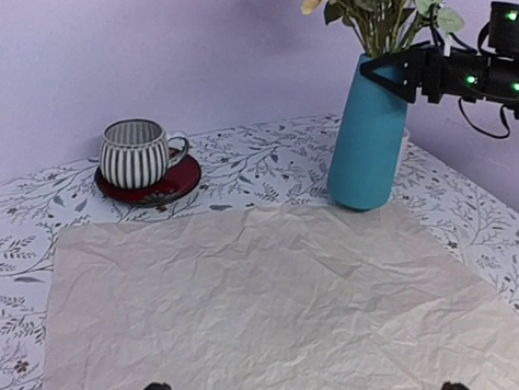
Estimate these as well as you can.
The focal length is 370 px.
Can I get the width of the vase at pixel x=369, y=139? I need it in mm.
Approximately 87 mm.
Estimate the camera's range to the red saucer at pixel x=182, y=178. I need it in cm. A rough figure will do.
Approximately 52 cm.
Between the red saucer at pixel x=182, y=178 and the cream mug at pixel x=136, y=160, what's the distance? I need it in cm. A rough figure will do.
Approximately 9 cm.
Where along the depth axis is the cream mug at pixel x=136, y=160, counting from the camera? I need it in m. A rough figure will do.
Approximately 0.44 m.
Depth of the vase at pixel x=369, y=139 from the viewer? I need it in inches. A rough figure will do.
Approximately 19 in.
